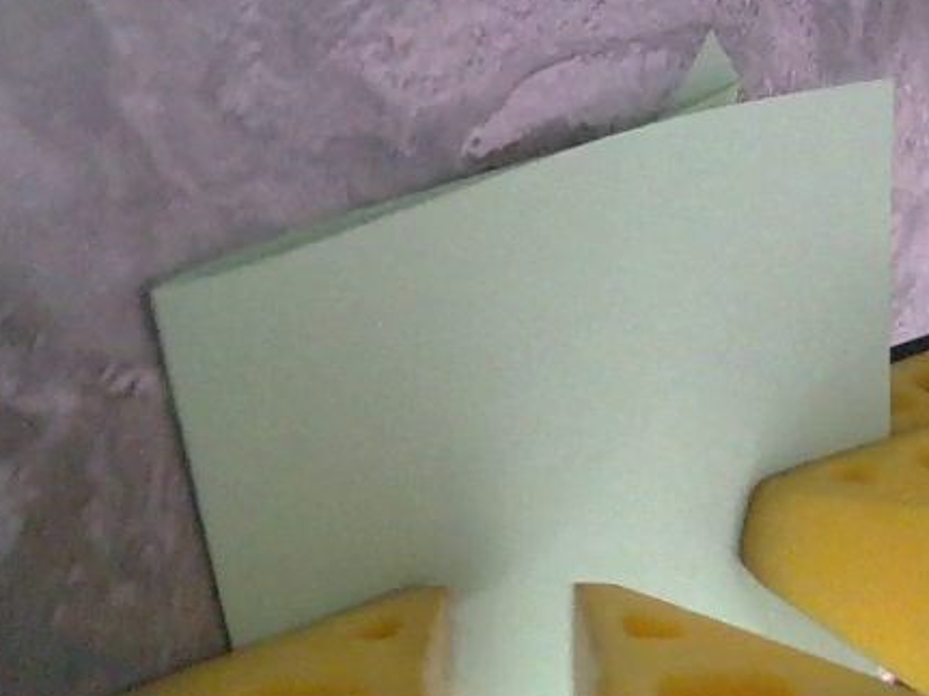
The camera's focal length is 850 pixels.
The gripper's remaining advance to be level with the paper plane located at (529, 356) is 0.012m.
